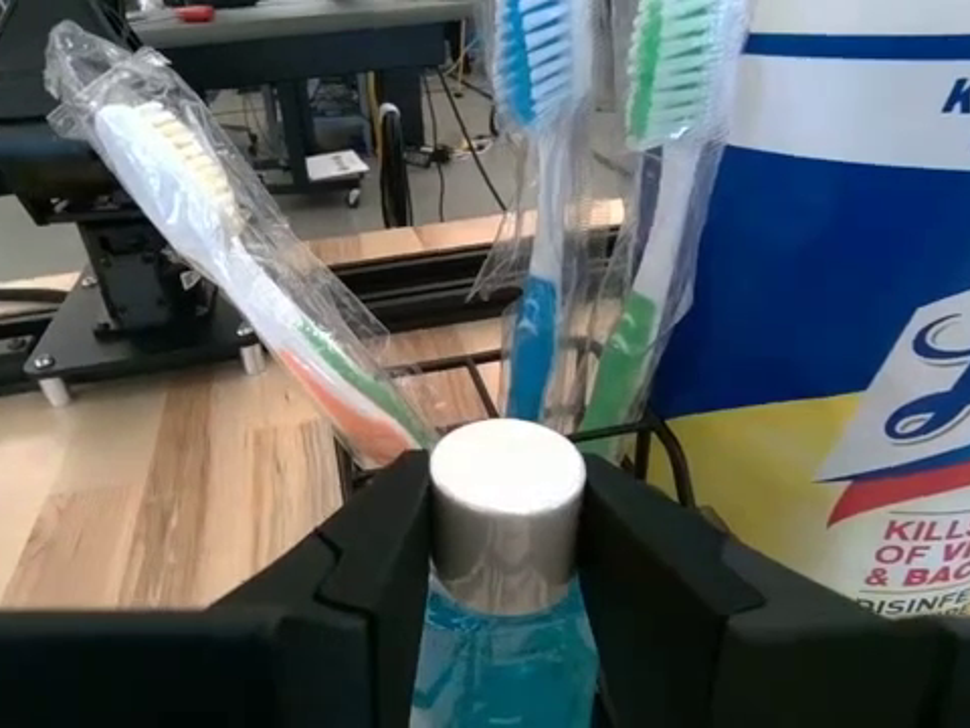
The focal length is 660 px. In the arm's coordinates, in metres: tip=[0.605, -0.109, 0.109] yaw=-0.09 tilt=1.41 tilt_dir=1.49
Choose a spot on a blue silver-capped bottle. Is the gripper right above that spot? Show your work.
Blue silver-capped bottle: at (504, 530)
Where the gripper would land: (500, 477)
Offset right in the image ≈ -0.001 m
Offset up in the image ≈ -0.020 m
Image right, in the arm's axes = (cos(yaw), sin(yaw)) = (cos(-0.09), sin(-0.09)) = (0.996, -0.090)
Image up, in the arm's axes = (-sin(yaw), cos(yaw)) = (0.090, 0.996)
Move = offset right · image right + offset up · image up = -0.001 · (0.996, -0.090) + (-0.020) · (0.090, 0.996) = (-0.003, -0.020) m
New position = tip + move = (0.605, -0.109) + (-0.003, -0.020) = (0.602, -0.129) m
Distance to move = √((-0.003)² + (-0.020)²) = 0.02022 m
Lined up (within 0.02 m)? 0.02022 ≥ 0.02, so no
